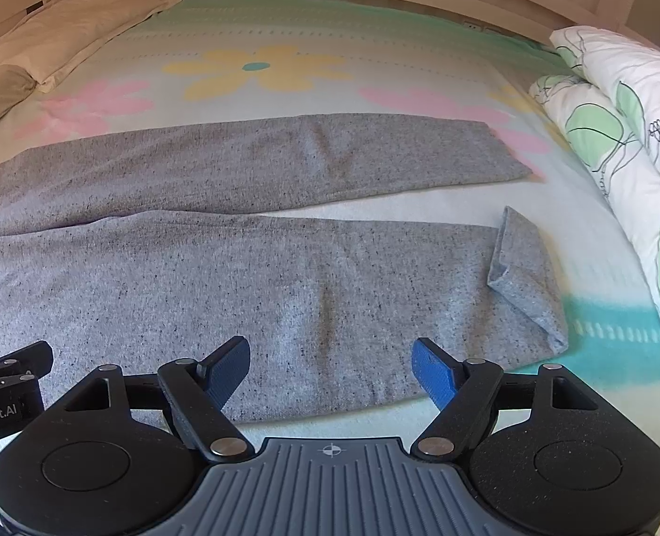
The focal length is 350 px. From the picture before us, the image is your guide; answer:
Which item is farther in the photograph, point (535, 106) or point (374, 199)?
point (535, 106)

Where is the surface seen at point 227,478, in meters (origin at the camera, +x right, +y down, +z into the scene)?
(-0.017, 0.035, 0.050)

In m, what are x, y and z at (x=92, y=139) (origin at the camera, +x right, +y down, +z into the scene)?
(-0.323, -0.174, 0.378)

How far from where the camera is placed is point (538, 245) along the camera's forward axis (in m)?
0.305

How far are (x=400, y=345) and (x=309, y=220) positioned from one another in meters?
0.134

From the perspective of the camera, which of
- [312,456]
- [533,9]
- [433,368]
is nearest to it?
[312,456]

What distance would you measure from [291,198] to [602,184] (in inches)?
17.54

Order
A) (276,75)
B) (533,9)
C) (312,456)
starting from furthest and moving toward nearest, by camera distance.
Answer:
(533,9), (276,75), (312,456)

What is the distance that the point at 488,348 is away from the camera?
9.80 inches

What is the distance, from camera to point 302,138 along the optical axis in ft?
1.326

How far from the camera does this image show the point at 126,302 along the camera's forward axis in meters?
0.251

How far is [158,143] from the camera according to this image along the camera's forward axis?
1.258 feet

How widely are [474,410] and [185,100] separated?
1.788 ft

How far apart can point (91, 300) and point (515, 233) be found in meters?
0.387

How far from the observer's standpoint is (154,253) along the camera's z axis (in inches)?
11.14

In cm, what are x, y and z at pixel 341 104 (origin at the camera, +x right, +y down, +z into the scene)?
(1.6, -23.3, 47.1)

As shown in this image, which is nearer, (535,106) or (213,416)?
(213,416)

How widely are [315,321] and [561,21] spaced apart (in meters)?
1.265

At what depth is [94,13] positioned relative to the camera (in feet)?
2.137

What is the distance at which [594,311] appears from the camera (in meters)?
0.284

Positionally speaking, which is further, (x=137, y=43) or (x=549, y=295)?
(x=137, y=43)

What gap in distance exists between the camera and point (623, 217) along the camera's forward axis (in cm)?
35.3

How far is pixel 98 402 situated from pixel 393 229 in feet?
0.915
